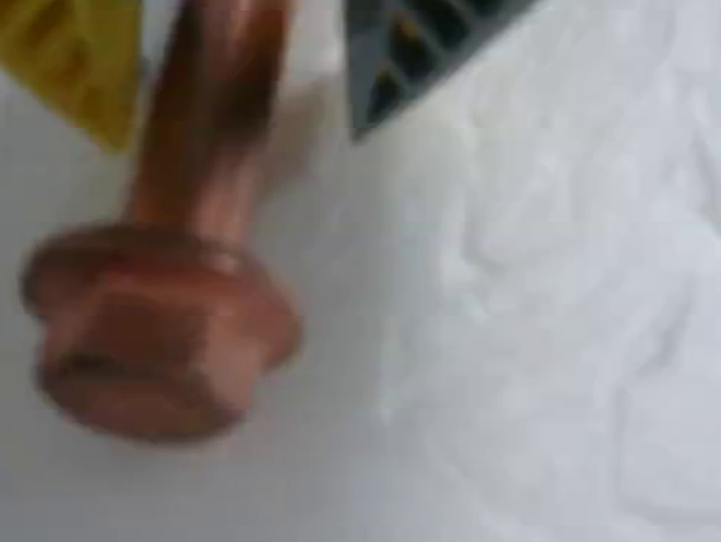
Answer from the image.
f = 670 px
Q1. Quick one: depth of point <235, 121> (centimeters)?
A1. ~10.4 cm.

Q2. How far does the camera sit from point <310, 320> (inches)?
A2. ~4.8 in.

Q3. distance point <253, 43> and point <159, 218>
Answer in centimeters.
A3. ~3.2 cm.

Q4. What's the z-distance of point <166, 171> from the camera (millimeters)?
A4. ~101 mm.

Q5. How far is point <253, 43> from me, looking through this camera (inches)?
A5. ~4.1 in.

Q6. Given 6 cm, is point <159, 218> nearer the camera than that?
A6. No.

